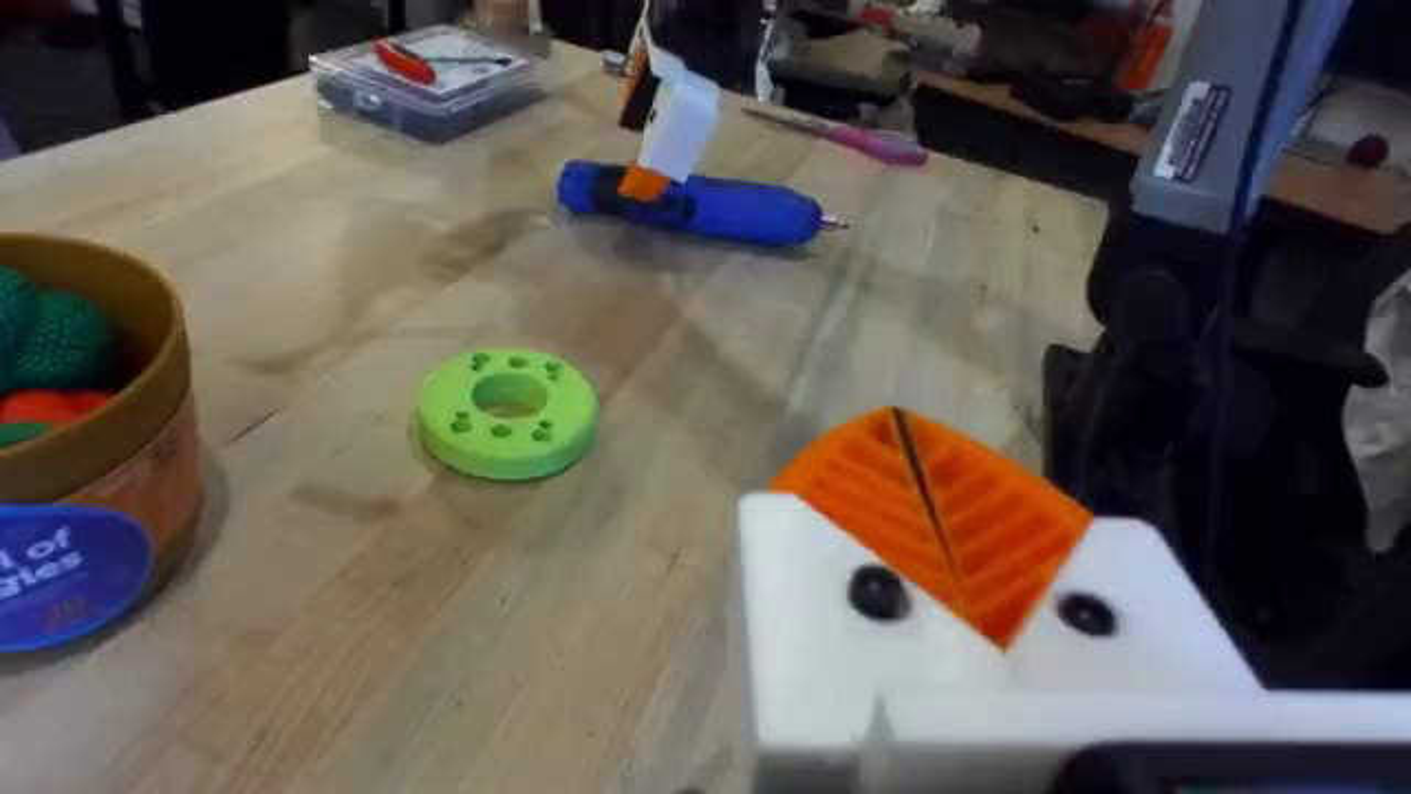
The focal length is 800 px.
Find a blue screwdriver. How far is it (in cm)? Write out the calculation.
Pixel: (757, 212)
Edge pixels: (558, 185), (844, 226)
Apparent span = sqrt((844 - 558)^2 + (226 - 185)^2) = 289 px
True span ≈ 24.1 cm
Depth = focal length * true span / apparent span = 800 * 24.1 / 289 = 66.7 cm
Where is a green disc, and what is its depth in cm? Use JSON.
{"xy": [508, 406], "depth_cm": 42.5}
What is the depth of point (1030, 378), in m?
0.551
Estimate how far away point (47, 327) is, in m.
0.286
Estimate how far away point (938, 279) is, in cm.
65.1
